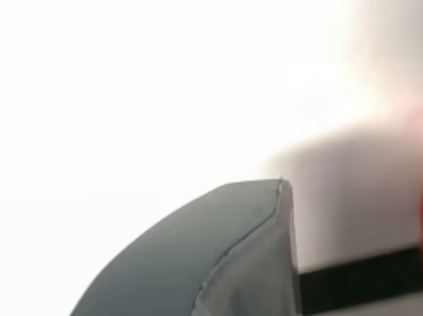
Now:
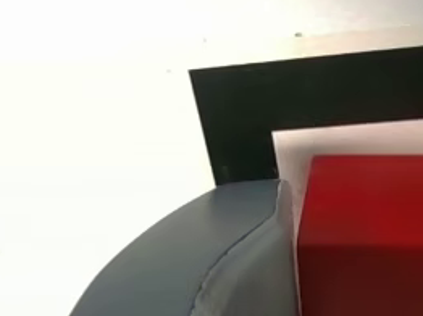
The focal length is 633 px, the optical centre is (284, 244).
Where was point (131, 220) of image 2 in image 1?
out of view
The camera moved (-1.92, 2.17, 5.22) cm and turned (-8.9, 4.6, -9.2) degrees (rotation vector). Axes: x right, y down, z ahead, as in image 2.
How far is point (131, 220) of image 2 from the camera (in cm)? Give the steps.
Same point in image 1: out of view, so can't triangulate
Depth ≈ 18.5 cm
